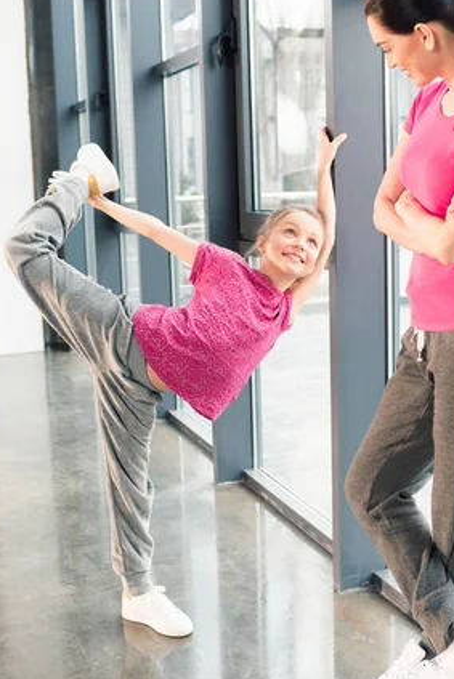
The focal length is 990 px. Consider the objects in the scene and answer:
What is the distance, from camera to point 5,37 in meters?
6.36

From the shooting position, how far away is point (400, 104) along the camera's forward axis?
2546mm

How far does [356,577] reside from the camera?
8.96ft

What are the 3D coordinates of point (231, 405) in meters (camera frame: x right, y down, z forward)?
(0.02, 0.25, 3.65)

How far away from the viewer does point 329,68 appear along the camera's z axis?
2.47 meters

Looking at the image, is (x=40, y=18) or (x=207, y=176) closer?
(x=207, y=176)

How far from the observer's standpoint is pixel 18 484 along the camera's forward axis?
3.79m

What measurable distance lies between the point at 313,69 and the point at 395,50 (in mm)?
1260

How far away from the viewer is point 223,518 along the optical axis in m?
3.34

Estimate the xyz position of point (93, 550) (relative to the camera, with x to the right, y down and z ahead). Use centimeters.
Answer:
(-42, 66, 312)

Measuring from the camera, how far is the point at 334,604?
104 inches

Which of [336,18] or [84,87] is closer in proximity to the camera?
[336,18]

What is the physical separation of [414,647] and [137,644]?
2.47 feet

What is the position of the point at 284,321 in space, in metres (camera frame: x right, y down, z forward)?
(0.14, -0.05, 2.43)

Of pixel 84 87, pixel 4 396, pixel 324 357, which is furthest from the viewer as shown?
pixel 84 87

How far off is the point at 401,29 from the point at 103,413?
124 centimetres

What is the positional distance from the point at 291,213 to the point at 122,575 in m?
1.03

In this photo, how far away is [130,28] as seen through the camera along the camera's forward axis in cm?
427

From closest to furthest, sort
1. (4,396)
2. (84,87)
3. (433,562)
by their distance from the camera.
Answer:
(433,562)
(4,396)
(84,87)

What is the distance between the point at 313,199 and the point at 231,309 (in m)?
0.84

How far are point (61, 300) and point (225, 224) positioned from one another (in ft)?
4.01

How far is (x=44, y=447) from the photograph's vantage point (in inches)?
168

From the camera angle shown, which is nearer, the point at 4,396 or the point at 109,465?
the point at 109,465
